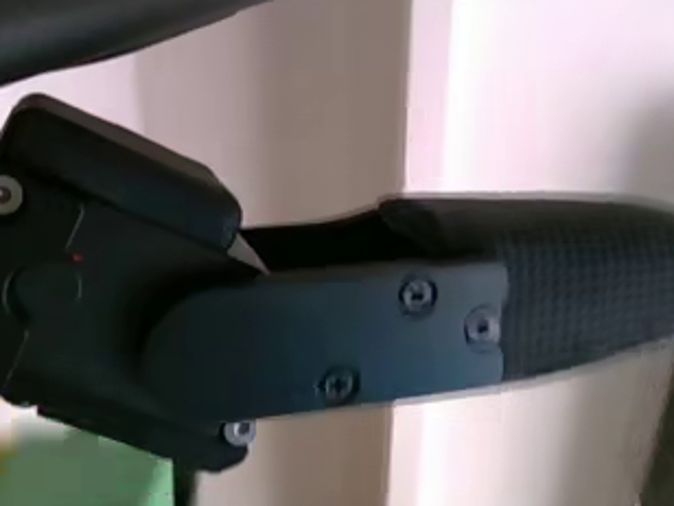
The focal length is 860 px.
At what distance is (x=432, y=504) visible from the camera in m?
0.87

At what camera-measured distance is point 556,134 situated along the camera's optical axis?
69.0 cm

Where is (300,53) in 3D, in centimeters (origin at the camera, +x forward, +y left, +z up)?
(61.0, 2.6, 14.4)

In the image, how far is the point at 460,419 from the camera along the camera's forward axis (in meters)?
0.82

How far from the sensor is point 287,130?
0.64 meters

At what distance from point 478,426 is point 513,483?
0.09m

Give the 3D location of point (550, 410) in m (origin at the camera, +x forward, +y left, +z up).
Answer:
(0.835, -0.195, -0.144)

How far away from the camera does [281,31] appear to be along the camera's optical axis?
60.2 centimetres

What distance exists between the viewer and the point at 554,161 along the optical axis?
701mm

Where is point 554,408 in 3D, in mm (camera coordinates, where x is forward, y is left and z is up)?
(835, -199, -142)

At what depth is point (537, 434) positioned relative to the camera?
2.784 ft

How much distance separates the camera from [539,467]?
0.87m

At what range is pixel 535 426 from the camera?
0.84 meters
